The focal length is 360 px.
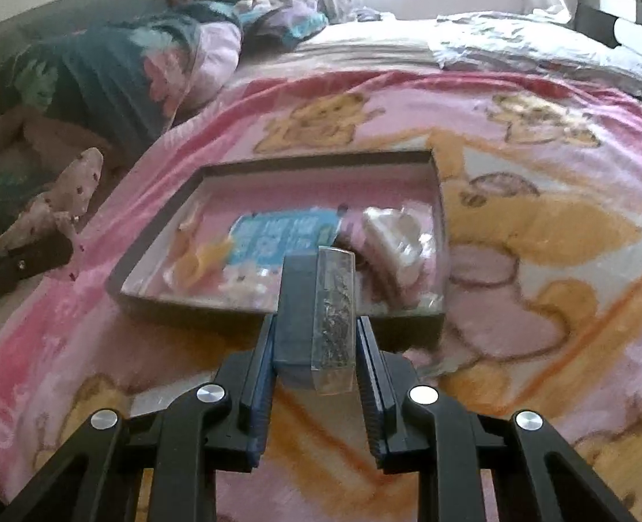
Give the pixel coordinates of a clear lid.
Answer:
(319, 322)

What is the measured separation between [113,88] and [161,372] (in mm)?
477

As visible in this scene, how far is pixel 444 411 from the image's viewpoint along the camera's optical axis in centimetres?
6.9

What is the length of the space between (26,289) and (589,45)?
1.72m

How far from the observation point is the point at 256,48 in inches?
44.39

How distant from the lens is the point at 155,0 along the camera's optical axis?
1.43 metres

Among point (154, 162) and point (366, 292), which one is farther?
point (154, 162)

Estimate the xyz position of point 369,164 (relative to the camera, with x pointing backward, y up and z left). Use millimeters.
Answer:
(-394, 111, -56)

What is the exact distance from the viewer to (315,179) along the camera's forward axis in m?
0.42

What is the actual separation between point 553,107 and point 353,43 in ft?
2.65

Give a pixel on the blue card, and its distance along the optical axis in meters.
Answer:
(282, 236), 0.356 meters

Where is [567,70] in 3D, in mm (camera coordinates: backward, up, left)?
(-591, 437, -588)

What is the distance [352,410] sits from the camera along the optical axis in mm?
215

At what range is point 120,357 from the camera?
0.903 ft

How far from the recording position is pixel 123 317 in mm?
314

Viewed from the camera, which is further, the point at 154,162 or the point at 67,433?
the point at 154,162

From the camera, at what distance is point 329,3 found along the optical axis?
6.840 feet

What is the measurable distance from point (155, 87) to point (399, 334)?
0.58 metres

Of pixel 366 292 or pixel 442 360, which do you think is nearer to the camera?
pixel 442 360
